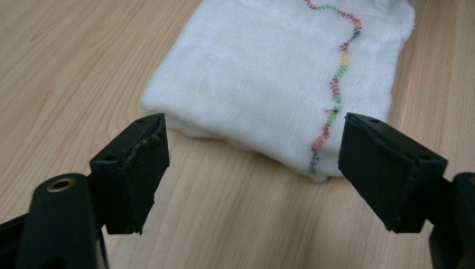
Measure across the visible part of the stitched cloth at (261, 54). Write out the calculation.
Actual size ≈ 13.6 cm
Edge pixels: (185, 27), (390, 101)
Size in pixels = √((390 − 185)² + (101 − 27)²) = 218 px
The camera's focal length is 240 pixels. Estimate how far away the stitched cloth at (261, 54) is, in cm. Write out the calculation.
Depth = focal length × actual size / size in pixels = 240 × 13.6 / 218 = 15.0 cm
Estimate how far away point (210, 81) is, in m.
0.148
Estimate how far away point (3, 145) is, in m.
0.177
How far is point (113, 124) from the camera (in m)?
0.172
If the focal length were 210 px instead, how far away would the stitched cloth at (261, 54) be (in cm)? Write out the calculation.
Depth = focal length × actual size / size in pixels = 210 × 13.6 / 218 = 13.1 cm
